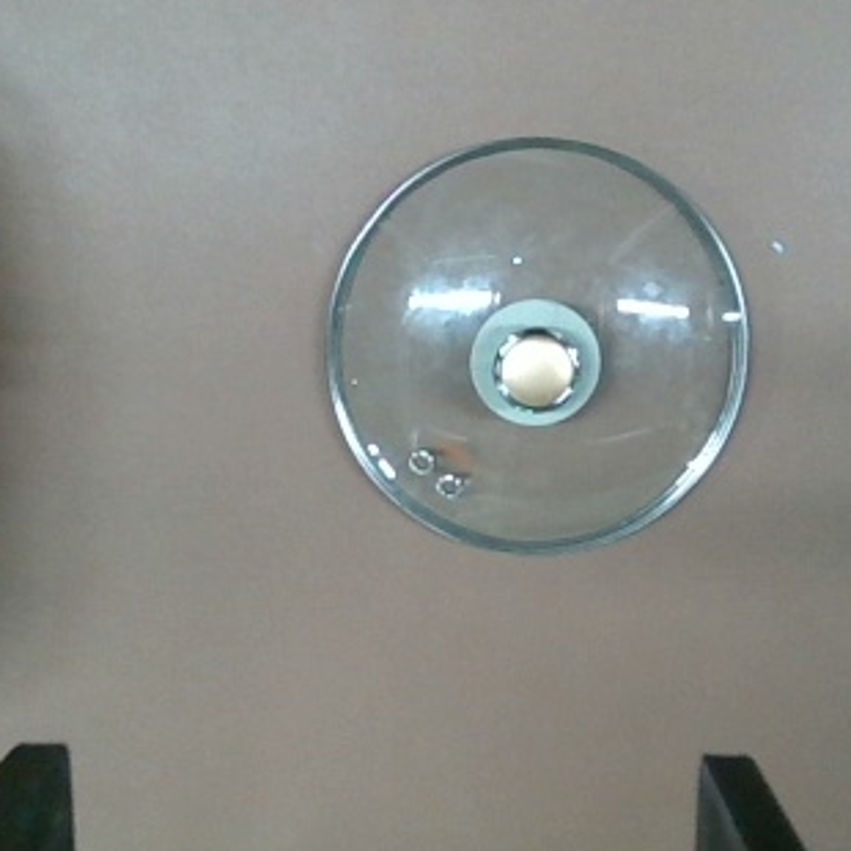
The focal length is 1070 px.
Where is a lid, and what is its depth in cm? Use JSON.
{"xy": [539, 328], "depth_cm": 57.0}
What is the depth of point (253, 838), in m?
0.684
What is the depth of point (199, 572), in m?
0.652
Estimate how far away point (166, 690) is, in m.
0.668
